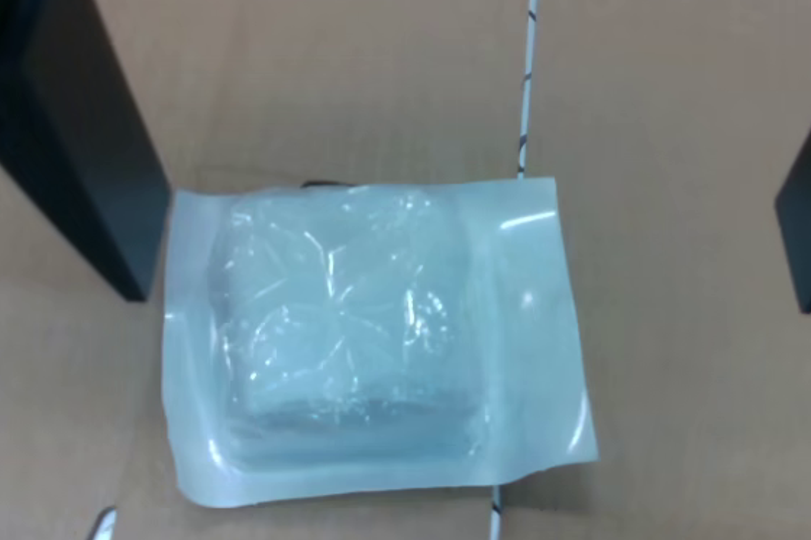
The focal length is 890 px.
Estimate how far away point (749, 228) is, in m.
0.21
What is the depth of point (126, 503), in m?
0.18
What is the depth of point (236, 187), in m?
0.21
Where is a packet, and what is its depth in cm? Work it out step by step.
Pixel: (374, 342)
Edges: (163, 354), (580, 338)
Apparent span = √((580 - 163)² + (354 - 338)²) = 417 px
Real span ≈ 8.6 cm
Depth = focal length × real span / apparent span = 890 × 8.6 / 417 = 18.4 cm
